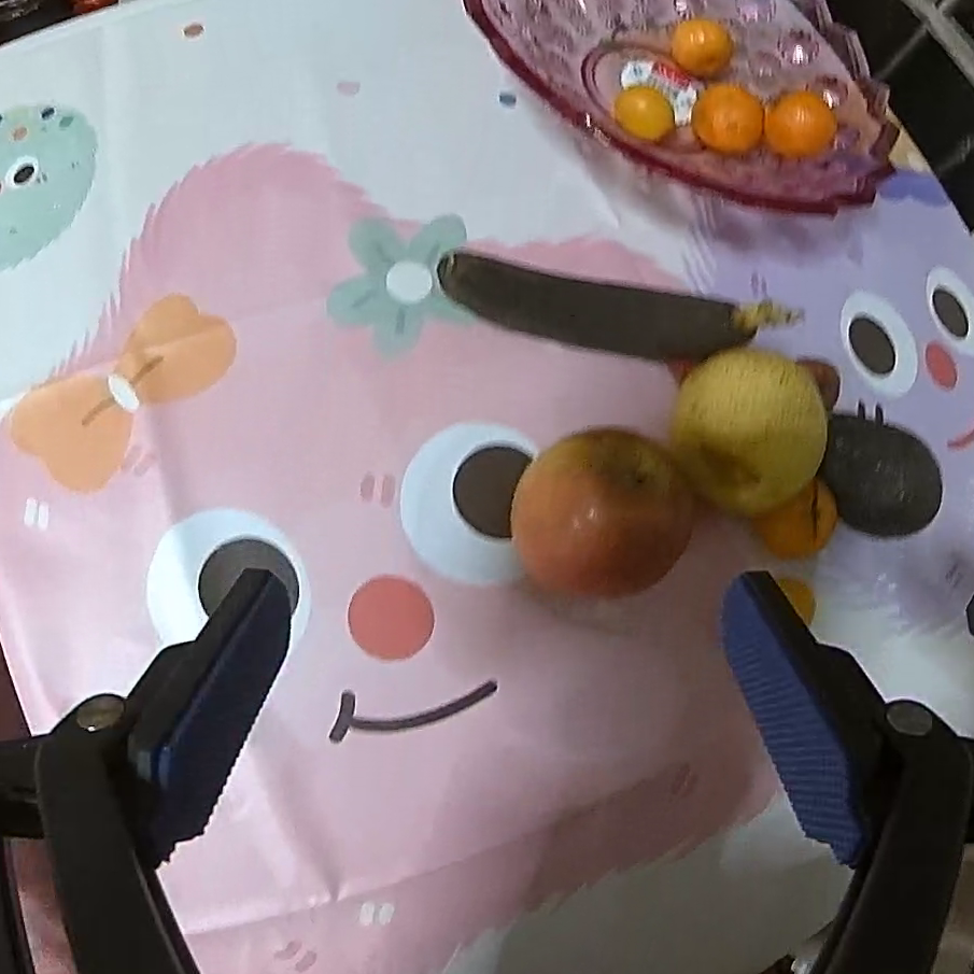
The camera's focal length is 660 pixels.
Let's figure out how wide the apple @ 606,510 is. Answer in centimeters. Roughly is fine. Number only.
7
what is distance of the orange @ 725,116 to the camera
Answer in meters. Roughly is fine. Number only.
0.34
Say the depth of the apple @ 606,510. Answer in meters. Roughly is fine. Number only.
0.23
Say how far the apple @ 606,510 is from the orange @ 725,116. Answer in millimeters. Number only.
254
